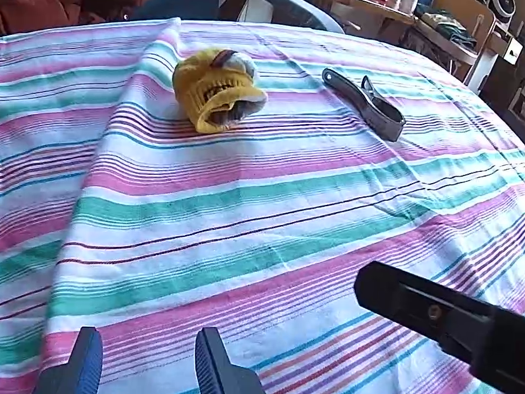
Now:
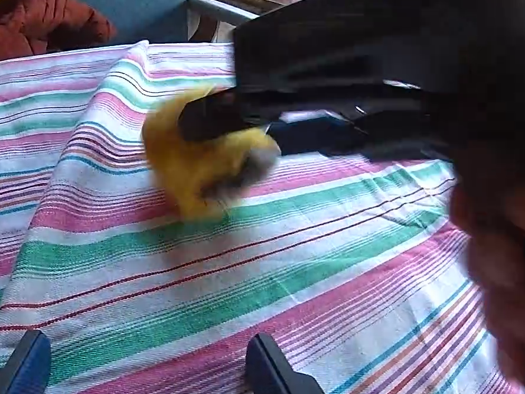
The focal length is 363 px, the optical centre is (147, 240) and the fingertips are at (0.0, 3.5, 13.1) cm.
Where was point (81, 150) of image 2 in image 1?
[122, 127]
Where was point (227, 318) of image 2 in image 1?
[231, 276]
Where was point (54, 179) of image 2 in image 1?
[99, 150]
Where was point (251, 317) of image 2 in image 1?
[250, 277]
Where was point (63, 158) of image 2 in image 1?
[106, 132]
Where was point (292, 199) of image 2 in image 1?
[296, 182]
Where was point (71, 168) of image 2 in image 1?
[114, 140]
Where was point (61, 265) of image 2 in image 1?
[106, 223]
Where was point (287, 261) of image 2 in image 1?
[284, 235]
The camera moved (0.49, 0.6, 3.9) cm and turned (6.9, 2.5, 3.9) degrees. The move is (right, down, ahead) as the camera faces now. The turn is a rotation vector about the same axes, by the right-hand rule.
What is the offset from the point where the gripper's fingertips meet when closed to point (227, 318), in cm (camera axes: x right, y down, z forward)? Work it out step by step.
Match in image 1: (231, 276)
Lens distortion: small
Corrected for the turn = (231, 276) rotated by (-6.9, -2.5, -3.9) degrees = (220, 315)
Parallax in x = 220 - 227 = -7 px, too small to triangulate
Depth by eye ~ 13.1 cm
Right of the camera = (x - centre x) * depth / focal length = (227 - 147) * 13.1 / 363 = 2.9 cm
Down from the camera = (y - centre y) * depth / focal length = (318 - 240) * 13.1 / 363 = 2.8 cm
Offset = (right, down, depth) - fingertips = (2.9, 2.8, 13.1) - (0.0, 3.5, 13.1) = (2.9, -0.7, 0.0) cm
If I closed now, would that point be between the fingertips? maybe
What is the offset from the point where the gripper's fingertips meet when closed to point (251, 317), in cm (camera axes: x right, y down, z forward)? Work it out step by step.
Match in image 1: (250, 277)
Lens distortion: too large to triangulate
Depth by eye ~ 13.2 cm
Right of the camera ~ 3.9 cm
Down from the camera ~ 2.9 cm
Offset = (right, down, depth) - fingertips = (3.9, 2.9, 13.2) - (0.0, 3.5, 13.1) = (3.9, -0.6, 0.1) cm
If I closed now, would that point be between the fingertips? maybe
